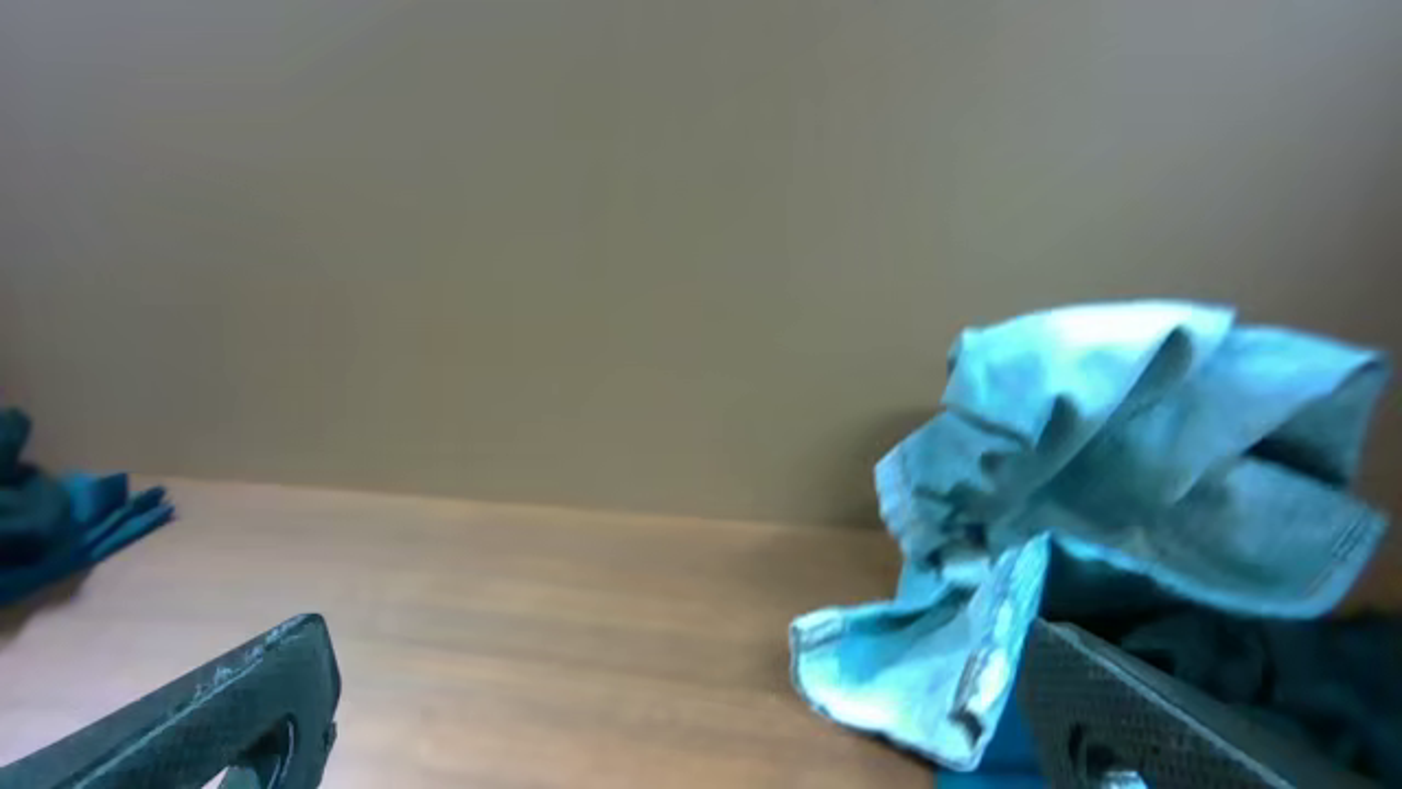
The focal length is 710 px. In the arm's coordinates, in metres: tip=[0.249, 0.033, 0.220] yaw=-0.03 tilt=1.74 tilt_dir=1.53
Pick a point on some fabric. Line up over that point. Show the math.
Fabric: at (1146, 430)
Where the gripper would land: below the image
Gap right in the image ~ 0.252 m
Gap up in the image ~ 0.296 m
Image right, in the arm's axes = (cos(yaw), sin(yaw)) = (cos(-0.03), sin(-0.03)) = (1.000, -0.030)
Image up, in the arm's axes = (-sin(yaw), cos(yaw)) = (0.030, 1.000)
Move = gap right * image right + gap up * image up = 0.252 * (1.000, -0.030) + 0.296 * (0.030, 1.000) = (0.261, 0.288) m
Target = tip + move = (0.249, 0.033) + (0.261, 0.288) = (0.510, 0.321) m
Distance to move = sqrt(0.261**2 + 0.288**2) = 0.389 m
Lined up already (within 0.02 m)? 0.389 >= 0.02, so no
